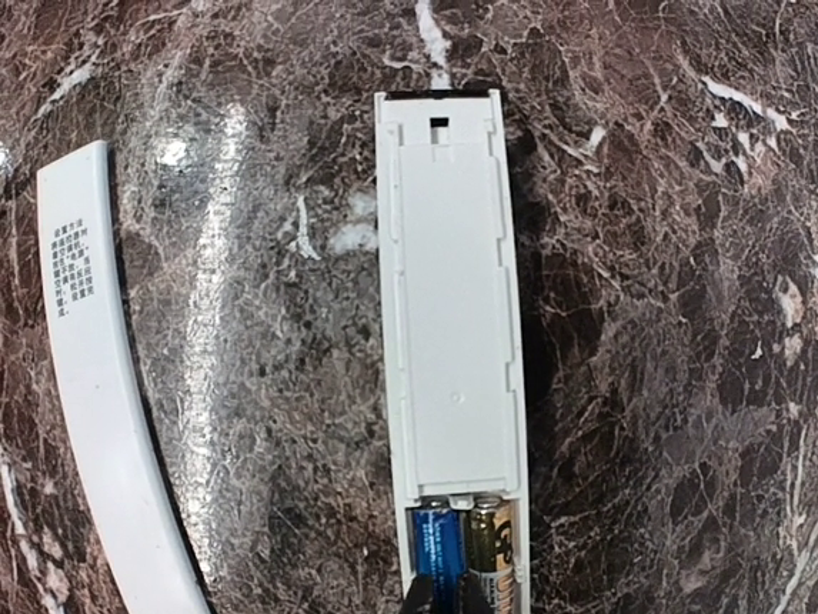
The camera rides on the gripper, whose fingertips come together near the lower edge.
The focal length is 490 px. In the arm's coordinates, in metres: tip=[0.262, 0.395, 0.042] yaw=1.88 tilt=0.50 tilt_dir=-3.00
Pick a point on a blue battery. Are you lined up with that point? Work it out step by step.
Blue battery: at (436, 527)
Spot straight below the gripper: (436, 546)
Error right in the image ≈ -0.002 m
Error up in the image ≈ 0.014 m
Image right, in the arm's axes = (cos(yaw), sin(yaw)) = (cos(1.88), sin(1.88)) = (-0.304, 0.953)
Image up, in the arm's axes = (-sin(yaw), cos(yaw)) = (-0.953, -0.304)
Move = error right × image right + error up × image up = -0.002 × (-0.304, 0.953) + 0.014 × (-0.953, -0.304) = (-0.013, -0.006) m
Goal = tip + move = (0.262, 0.395) + (-0.013, -0.006) = (0.249, 0.389) m
Length of the move = √((-0.013)² + (-0.006)²) = 0.014 m
Lined up (within 0.02 m)? 0.014 < 0.02, so yes
